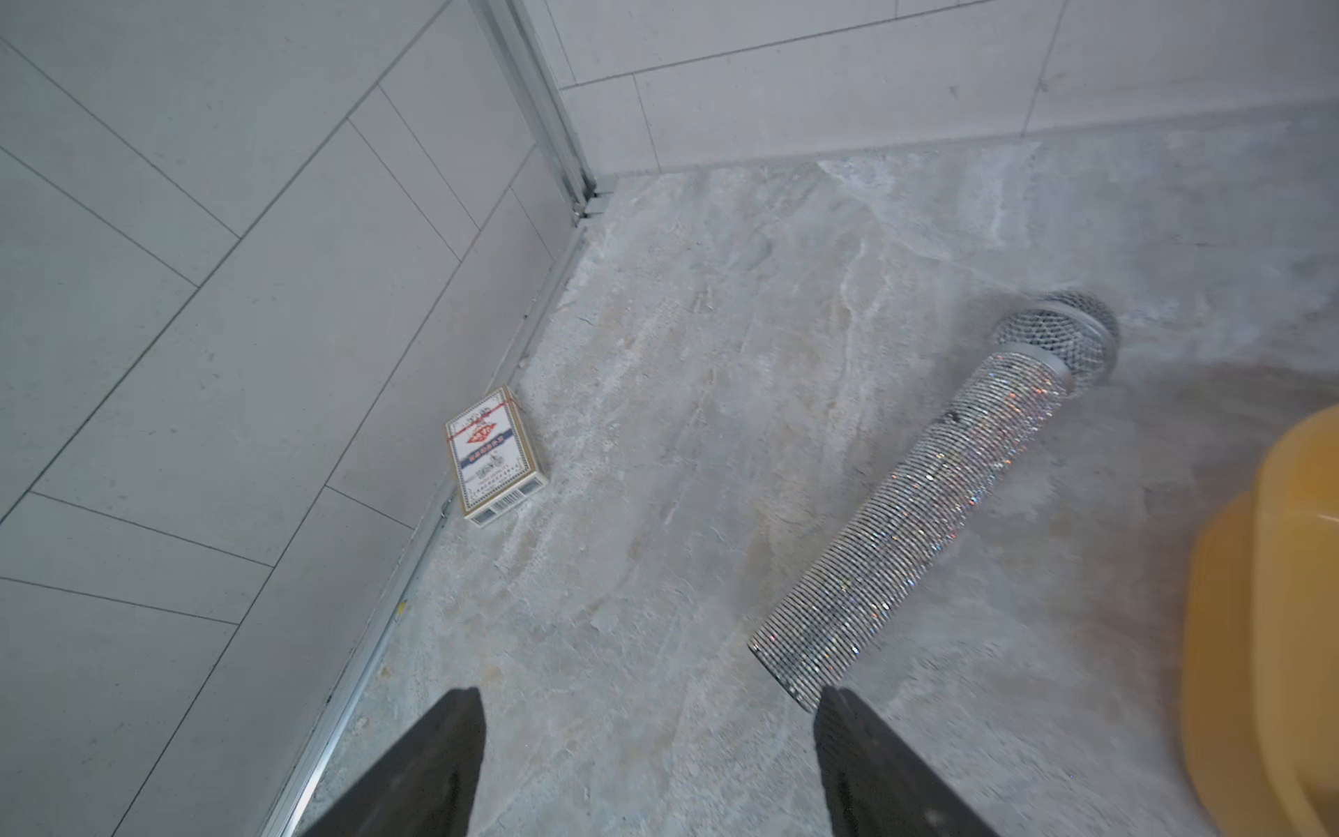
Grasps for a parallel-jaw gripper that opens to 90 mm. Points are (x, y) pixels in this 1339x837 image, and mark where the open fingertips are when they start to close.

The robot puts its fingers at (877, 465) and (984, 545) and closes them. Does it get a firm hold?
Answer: Yes

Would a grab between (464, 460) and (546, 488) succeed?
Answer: No

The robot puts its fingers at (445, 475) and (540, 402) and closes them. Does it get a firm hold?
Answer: Yes

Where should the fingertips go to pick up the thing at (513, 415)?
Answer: [[452, 489], [546, 425]]

